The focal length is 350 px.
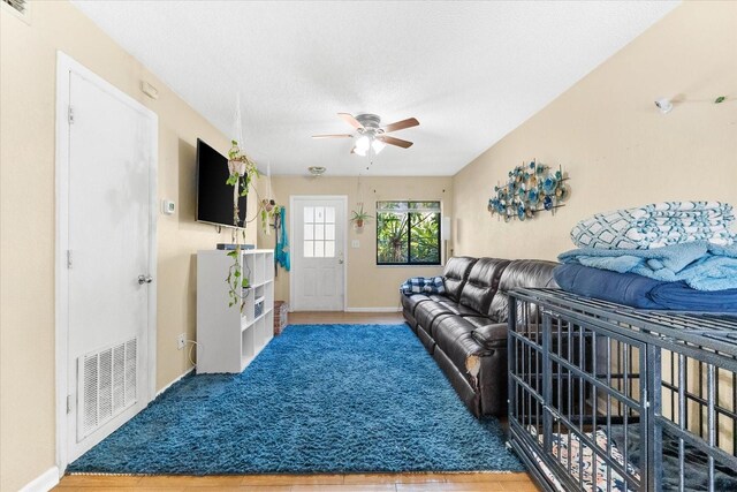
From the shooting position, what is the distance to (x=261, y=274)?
371 centimetres

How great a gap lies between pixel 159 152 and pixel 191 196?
548 mm

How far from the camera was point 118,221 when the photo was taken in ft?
6.90

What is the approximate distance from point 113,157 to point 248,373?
1891 millimetres

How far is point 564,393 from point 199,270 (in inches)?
113

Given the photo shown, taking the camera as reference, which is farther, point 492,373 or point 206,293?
point 206,293

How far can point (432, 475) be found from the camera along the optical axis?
5.45ft

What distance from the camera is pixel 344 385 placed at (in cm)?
266

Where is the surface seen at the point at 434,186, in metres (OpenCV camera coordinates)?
(1.13, -1.02, 5.92)

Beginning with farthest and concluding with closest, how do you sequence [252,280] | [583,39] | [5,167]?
[252,280]
[583,39]
[5,167]

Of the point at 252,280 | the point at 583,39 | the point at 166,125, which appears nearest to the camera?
the point at 583,39

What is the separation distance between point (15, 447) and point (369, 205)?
16.0 ft

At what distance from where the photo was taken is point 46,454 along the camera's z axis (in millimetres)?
1614

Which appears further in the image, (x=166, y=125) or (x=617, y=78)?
(x=166, y=125)

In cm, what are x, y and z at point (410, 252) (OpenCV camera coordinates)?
(72, 12, 596)

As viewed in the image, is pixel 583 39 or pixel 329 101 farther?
pixel 329 101

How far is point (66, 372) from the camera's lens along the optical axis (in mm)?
1728

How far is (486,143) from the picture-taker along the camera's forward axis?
406 cm

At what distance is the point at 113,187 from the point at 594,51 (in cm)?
301

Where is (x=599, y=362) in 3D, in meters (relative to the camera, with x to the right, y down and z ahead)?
(1.42, 0.72, 2.14)

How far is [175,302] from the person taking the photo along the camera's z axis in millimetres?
2754

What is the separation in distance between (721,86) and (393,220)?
179 inches

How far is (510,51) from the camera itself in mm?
2113
